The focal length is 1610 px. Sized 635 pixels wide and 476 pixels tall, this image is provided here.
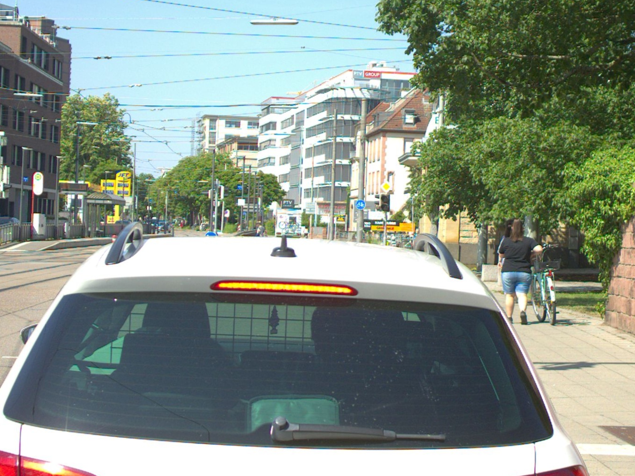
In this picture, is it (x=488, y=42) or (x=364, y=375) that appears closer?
(x=364, y=375)

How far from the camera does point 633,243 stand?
22175 mm

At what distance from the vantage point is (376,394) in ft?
12.1

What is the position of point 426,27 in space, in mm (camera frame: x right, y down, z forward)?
(1861, -3565, 27459)

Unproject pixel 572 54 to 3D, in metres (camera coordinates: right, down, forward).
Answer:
(4.95, -3.54, 31.32)

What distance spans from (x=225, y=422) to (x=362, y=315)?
16.6 inches

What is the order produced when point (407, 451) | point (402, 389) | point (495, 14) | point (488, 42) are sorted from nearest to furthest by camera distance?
point (407, 451), point (402, 389), point (495, 14), point (488, 42)

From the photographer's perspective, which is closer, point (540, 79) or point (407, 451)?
point (407, 451)

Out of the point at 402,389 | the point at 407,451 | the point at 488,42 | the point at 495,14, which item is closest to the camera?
the point at 407,451

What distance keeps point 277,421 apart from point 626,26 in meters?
25.4

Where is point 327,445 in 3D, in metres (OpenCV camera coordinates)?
(0.02, 0.48, 3.75)

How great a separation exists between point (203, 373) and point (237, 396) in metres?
0.12

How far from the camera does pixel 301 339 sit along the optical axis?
3.81 meters

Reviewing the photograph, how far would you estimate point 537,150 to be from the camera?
130 ft

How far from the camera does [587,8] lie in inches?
995

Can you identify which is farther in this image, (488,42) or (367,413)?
(488,42)

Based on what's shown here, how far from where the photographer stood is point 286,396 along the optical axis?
12.8ft

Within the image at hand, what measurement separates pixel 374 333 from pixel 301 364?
0.22 m

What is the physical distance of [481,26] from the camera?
1011 inches

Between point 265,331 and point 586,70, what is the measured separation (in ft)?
97.8

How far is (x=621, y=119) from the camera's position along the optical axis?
40.7 metres

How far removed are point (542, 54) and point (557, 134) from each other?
30.2 feet

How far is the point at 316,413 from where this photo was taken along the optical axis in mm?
3698
